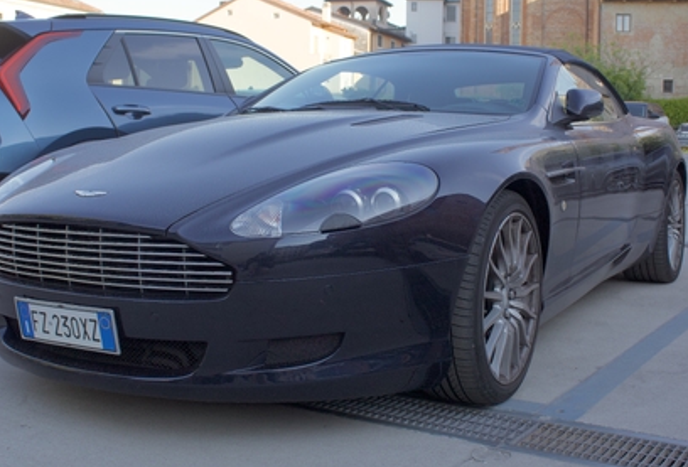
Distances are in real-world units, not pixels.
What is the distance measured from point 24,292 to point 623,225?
118 inches

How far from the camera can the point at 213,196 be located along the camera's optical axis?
3.14 m

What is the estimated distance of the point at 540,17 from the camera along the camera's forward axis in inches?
2494

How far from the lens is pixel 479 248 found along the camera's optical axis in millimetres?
3300

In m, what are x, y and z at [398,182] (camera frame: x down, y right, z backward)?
(-0.16, 0.18, -3.15)

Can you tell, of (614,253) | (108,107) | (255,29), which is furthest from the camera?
(255,29)

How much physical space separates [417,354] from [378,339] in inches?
6.5

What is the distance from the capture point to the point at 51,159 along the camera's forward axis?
161 inches

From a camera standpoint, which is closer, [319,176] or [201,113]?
[319,176]

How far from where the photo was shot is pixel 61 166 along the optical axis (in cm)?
387

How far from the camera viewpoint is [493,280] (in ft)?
11.5

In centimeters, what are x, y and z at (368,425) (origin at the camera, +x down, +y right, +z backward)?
(65, 8, -330)

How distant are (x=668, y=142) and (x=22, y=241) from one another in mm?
4156

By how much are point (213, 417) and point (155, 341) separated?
0.45 m

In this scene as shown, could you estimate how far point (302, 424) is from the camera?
3.31m

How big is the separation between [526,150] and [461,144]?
36 centimetres

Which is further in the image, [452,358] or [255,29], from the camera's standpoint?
[255,29]

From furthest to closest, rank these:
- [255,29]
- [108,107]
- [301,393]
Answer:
[255,29]
[108,107]
[301,393]

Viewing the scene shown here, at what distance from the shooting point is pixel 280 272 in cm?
293

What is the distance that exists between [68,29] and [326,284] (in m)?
3.64

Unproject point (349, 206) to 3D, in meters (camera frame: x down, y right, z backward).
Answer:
(-0.08, 0.02, -3.02)

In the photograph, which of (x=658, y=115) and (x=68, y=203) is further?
(x=658, y=115)

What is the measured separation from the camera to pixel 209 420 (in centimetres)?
334
